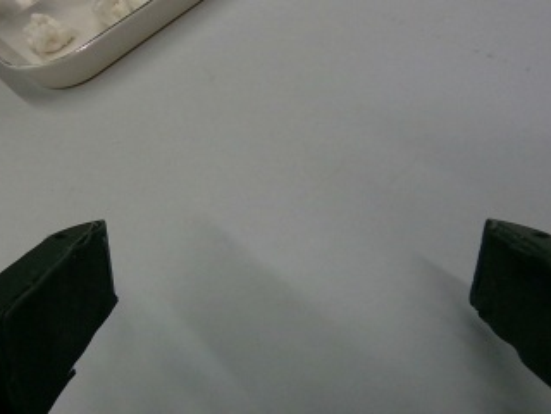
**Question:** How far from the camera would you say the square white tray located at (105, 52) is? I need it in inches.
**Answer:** 6.9 in.

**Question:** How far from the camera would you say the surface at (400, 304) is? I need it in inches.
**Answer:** 4.2 in.

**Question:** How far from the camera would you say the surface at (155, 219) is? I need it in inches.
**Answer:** 5.2 in.

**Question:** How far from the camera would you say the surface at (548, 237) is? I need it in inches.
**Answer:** 3.0 in.

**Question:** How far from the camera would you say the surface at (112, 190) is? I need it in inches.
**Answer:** 5.6 in.

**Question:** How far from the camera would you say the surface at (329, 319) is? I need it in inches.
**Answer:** 4.2 in.

